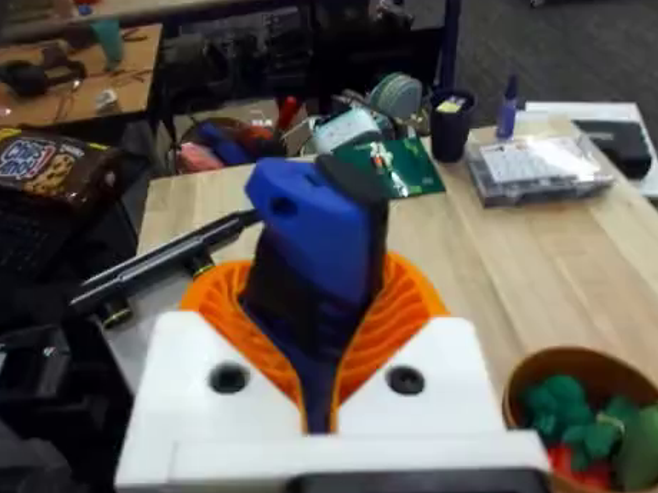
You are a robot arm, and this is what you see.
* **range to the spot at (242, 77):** 289.9 centimetres
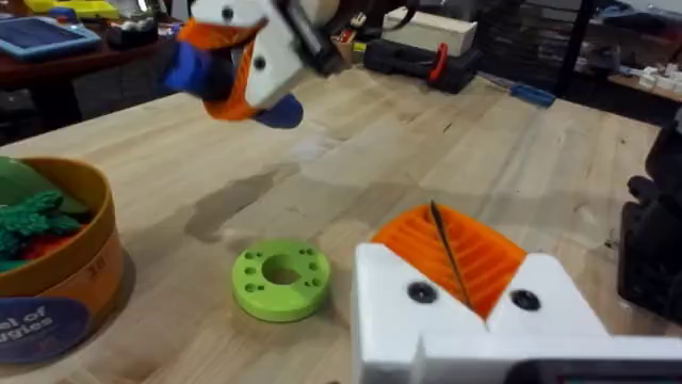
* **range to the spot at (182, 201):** 44.6 centimetres
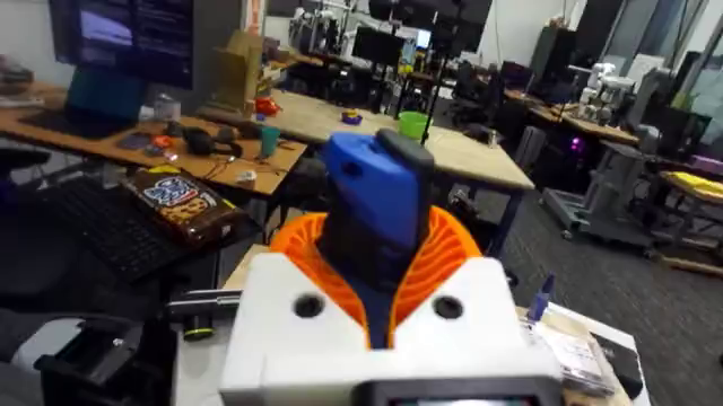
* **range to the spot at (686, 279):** 341.5 centimetres
